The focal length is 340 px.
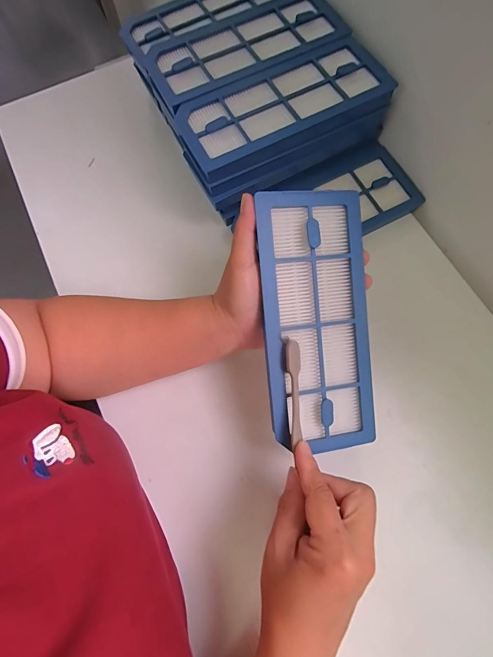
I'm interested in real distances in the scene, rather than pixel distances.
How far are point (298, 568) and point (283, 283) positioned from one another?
19.1 cm

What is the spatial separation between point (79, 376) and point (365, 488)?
0.238m

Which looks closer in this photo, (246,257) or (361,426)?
(246,257)

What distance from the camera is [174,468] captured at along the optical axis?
0.314 meters

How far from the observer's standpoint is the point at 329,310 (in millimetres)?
276

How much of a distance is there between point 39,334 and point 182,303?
11.6 cm

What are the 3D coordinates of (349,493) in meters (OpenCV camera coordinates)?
(0.070, 0.113, 0.229)

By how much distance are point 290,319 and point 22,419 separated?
186 millimetres

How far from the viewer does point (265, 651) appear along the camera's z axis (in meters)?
0.208

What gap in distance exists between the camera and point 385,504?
0.581 meters

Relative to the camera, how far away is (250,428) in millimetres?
324

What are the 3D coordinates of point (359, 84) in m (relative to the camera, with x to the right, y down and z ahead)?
(0.116, -0.251, 0.346)

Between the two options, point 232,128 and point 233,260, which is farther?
point 232,128

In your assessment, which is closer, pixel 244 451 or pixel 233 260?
pixel 233 260

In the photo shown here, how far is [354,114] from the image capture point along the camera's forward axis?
0.327 meters

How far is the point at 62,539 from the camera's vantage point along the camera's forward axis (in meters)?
0.177

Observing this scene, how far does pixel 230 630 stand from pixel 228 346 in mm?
227

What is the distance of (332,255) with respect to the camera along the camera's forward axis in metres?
0.267

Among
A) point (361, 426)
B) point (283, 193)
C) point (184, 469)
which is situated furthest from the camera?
point (184, 469)

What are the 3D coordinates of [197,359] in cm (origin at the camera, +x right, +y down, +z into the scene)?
(-4.2, 2.7, 29.1)

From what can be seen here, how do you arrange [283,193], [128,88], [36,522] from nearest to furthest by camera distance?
1. [36,522]
2. [283,193]
3. [128,88]

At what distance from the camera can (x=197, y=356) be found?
0.287m

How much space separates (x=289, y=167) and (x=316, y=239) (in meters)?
0.129
